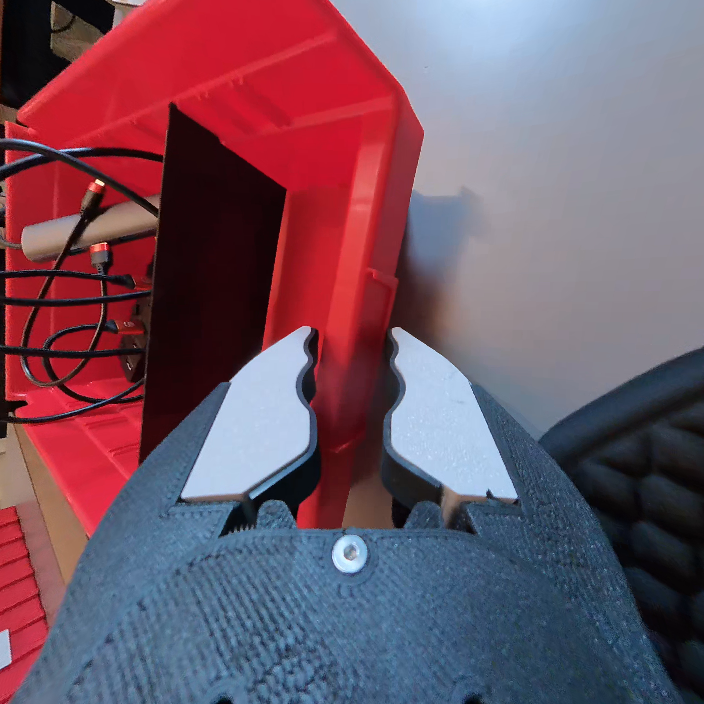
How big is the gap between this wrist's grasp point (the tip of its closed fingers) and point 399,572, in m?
0.107

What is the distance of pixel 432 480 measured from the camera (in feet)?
0.215

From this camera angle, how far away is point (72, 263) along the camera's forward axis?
263 millimetres

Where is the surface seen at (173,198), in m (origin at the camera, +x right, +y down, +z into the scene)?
(-0.081, -0.069, 0.134)

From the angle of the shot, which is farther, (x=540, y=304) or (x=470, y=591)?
(x=540, y=304)

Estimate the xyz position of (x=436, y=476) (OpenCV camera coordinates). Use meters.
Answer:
(0.019, 0.028, 0.066)

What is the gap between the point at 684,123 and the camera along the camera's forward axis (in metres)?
0.102

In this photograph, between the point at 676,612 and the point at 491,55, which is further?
the point at 491,55

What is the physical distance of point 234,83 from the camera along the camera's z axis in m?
0.112

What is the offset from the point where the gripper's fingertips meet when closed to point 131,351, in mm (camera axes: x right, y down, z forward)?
(-160, 9, 69)

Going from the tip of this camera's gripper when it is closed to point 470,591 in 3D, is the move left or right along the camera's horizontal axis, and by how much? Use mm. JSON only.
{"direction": "right", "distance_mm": 19}

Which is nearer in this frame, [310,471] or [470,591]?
[470,591]

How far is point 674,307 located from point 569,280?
0.033 metres

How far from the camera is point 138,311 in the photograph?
0.262 meters

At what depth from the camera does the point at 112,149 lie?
0.166 m

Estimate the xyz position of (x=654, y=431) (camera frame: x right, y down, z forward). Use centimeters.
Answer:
(9.7, 2.5, 9.5)

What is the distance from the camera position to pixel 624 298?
0.112 m

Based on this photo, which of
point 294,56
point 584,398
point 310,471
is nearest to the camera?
point 310,471

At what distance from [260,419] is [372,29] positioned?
221mm

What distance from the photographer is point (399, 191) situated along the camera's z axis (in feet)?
0.377

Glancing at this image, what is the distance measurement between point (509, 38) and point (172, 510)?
0.697ft

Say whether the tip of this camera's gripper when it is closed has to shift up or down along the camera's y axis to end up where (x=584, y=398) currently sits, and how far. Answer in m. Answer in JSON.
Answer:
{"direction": "down", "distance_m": 0.028}

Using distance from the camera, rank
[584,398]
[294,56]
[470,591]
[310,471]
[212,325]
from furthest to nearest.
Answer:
[212,325]
[584,398]
[294,56]
[310,471]
[470,591]

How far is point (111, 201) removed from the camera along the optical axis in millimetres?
252

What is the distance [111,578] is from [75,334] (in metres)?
0.310

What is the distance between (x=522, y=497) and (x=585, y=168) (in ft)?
0.427

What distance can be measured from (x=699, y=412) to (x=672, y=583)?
2.14 inches
